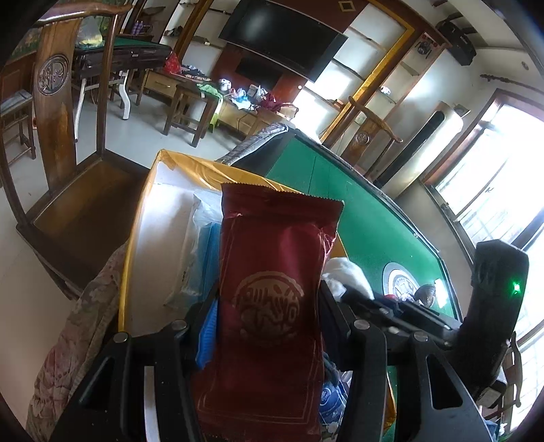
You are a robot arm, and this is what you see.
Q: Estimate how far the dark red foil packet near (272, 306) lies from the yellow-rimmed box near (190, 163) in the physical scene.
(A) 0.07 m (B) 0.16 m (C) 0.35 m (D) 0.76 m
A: (B) 0.16 m
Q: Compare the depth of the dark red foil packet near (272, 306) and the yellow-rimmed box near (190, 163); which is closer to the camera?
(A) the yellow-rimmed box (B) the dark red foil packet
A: (B) the dark red foil packet
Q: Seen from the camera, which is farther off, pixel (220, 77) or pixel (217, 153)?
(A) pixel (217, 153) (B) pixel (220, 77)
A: (B) pixel (220, 77)
